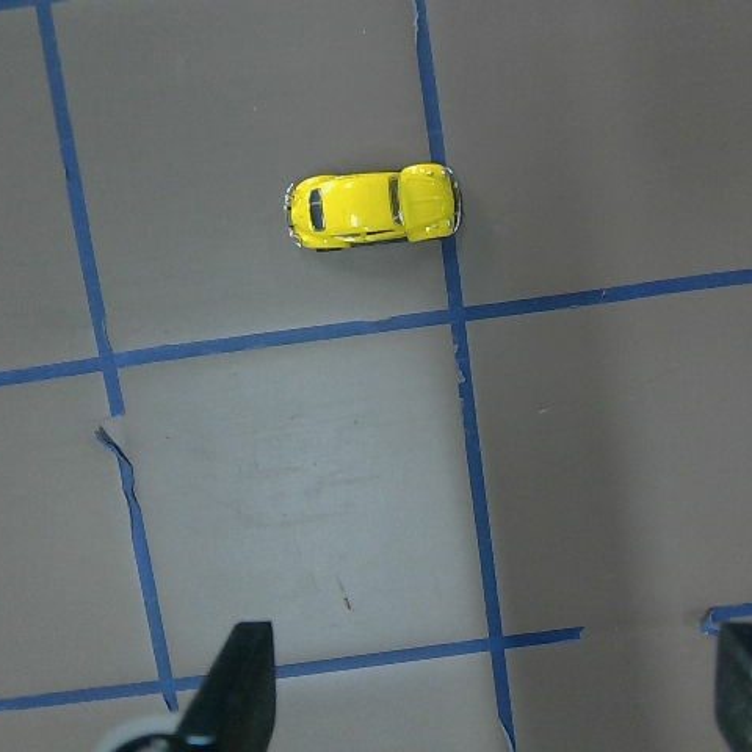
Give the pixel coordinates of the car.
(x=375, y=207)
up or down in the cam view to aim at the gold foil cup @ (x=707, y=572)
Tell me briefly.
The camera can't see the gold foil cup from here.
